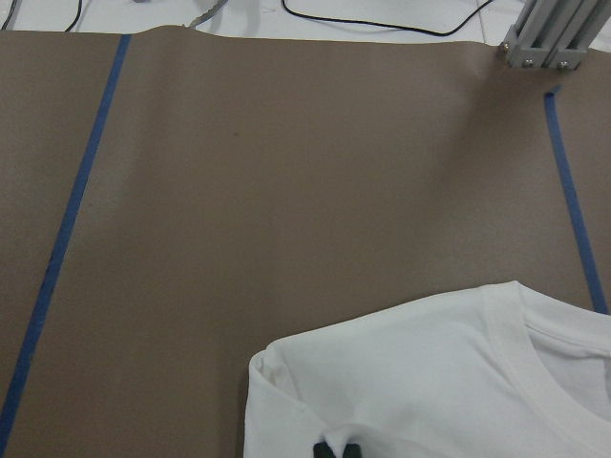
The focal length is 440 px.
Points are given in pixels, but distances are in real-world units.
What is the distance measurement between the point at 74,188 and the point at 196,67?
0.516 ft

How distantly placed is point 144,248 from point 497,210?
278mm

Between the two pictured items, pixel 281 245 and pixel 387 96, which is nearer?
pixel 281 245

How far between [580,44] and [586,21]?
2.4 centimetres

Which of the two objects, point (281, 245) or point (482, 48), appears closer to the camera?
point (281, 245)

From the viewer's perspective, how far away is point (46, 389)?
0.959ft

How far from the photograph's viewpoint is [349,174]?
368 mm

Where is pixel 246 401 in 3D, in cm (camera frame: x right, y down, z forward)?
(-3.9, 11.1, 29.0)

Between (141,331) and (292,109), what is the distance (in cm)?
22.5

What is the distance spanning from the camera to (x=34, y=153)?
375 millimetres

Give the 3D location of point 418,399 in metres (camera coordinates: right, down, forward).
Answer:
(0.073, 0.109, 0.288)

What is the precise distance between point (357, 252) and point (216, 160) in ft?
0.464

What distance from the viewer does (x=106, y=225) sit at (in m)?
0.346

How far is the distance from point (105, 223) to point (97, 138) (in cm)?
8.4

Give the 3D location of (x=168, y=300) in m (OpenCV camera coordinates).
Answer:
(-0.099, 0.049, 0.320)

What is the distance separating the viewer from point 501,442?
27.5 centimetres

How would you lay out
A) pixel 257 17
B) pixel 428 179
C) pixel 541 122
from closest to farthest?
pixel 428 179
pixel 541 122
pixel 257 17

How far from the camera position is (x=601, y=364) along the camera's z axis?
300mm

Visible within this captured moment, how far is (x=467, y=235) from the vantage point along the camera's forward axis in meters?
0.344

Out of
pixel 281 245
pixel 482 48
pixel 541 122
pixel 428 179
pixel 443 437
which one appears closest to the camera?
pixel 443 437

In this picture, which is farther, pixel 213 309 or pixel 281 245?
pixel 281 245

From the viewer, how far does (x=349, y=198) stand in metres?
0.357

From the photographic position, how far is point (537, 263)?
335 millimetres
